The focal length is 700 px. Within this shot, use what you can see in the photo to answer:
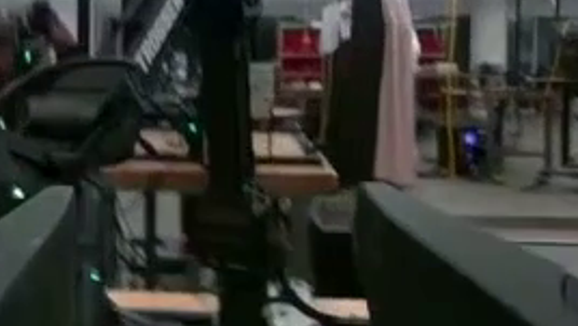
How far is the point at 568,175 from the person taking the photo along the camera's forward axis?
17.700ft

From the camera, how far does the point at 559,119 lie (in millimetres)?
5342

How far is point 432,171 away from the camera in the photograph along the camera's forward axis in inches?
209.72

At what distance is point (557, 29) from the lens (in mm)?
5347

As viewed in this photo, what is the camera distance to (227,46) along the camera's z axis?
0.69 meters

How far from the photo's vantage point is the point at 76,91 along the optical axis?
1.631 ft

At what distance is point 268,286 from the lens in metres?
0.78

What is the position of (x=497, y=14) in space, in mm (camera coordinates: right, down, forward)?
(1459, -1084, 5396)

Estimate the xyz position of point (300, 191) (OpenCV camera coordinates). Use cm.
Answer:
(2.7, 8.7, 234.0)

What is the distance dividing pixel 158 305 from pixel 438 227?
81.8 centimetres

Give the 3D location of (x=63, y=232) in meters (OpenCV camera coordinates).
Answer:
(-0.030, 0.009, 0.091)

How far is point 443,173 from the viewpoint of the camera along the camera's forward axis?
5345 mm

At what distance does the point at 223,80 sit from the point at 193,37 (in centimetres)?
5.3

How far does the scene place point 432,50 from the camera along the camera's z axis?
17.559ft
